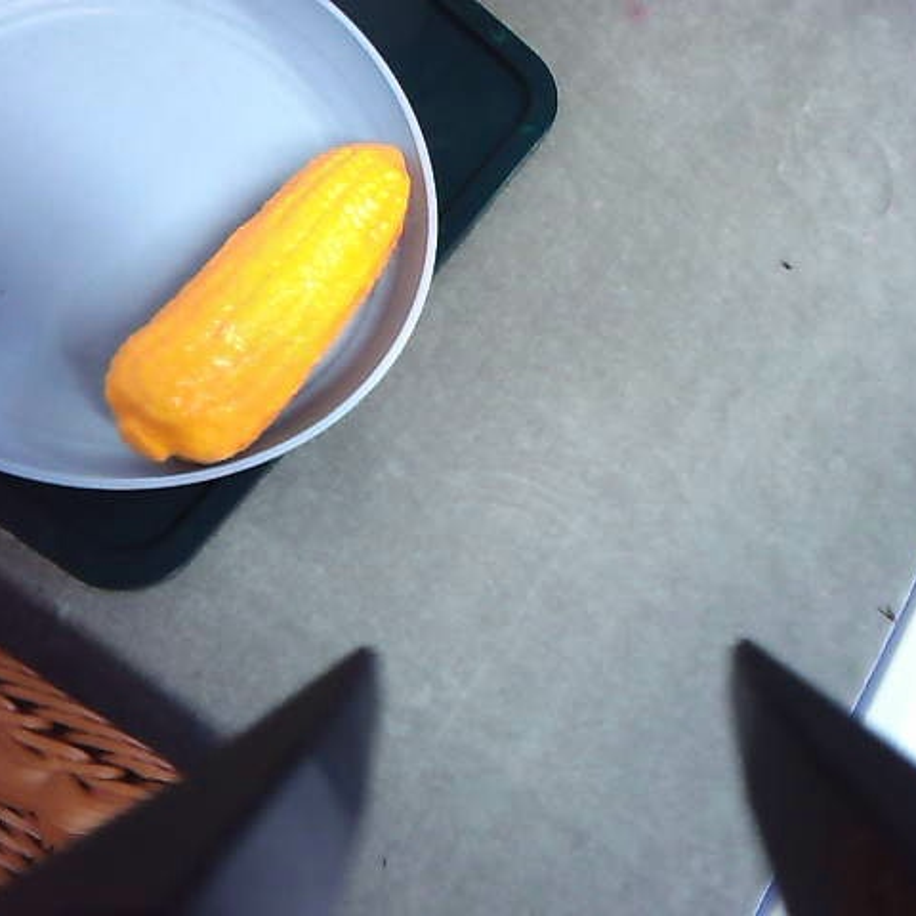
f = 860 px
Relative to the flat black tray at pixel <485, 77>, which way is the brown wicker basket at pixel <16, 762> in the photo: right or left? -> Left.
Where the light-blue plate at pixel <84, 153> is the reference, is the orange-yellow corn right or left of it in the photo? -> Right.
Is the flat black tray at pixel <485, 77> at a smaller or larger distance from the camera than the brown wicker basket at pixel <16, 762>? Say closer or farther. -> Farther.
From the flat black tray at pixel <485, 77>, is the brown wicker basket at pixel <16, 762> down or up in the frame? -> Down.
